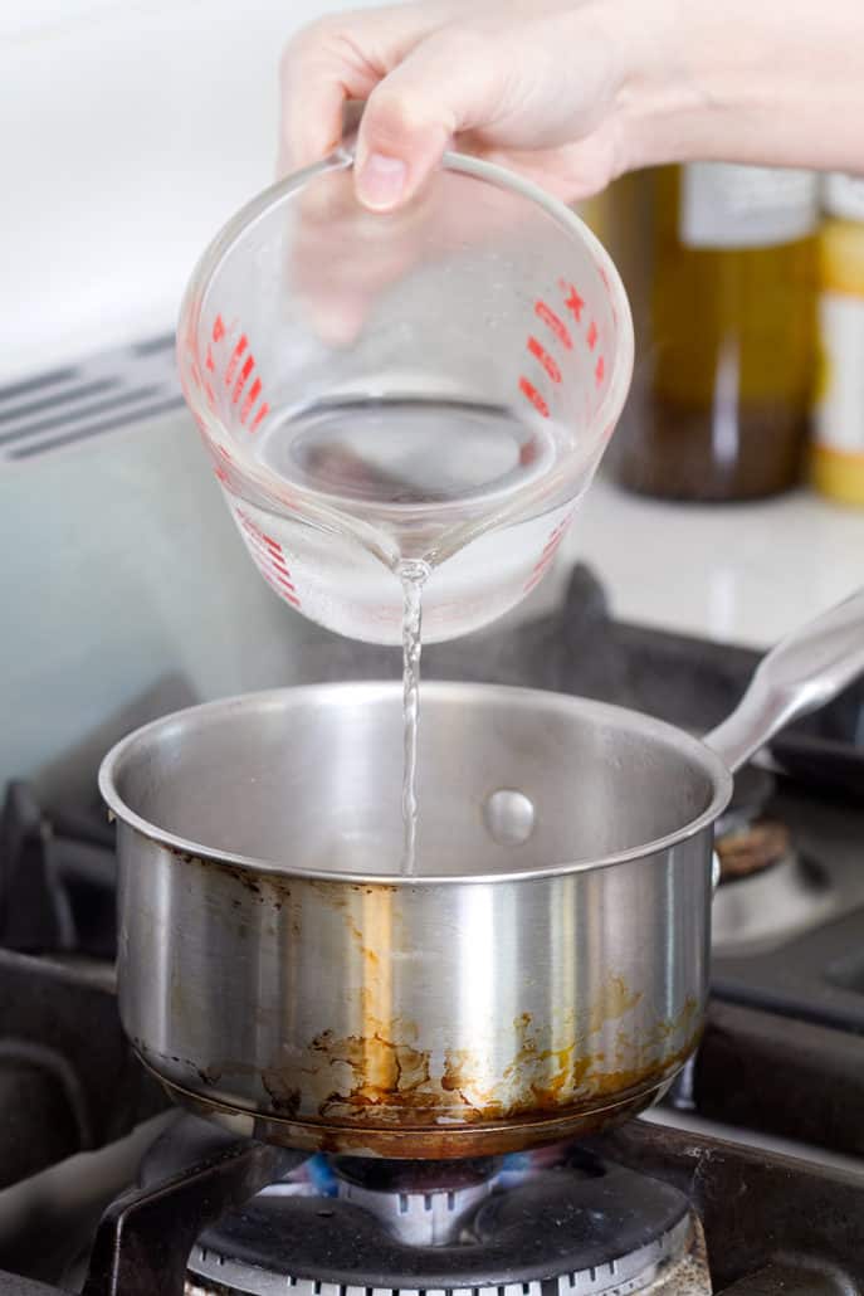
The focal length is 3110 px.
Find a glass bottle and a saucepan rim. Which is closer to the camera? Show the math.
Glass bottle: pixel (726, 336), depth ≈ 127.3 cm
Saucepan rim: pixel (430, 696), depth ≈ 77.4 cm
Depths: 77.4 < 127.3
Closer: saucepan rim
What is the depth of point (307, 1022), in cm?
67.3
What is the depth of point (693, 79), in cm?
93.8
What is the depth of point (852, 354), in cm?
125.5
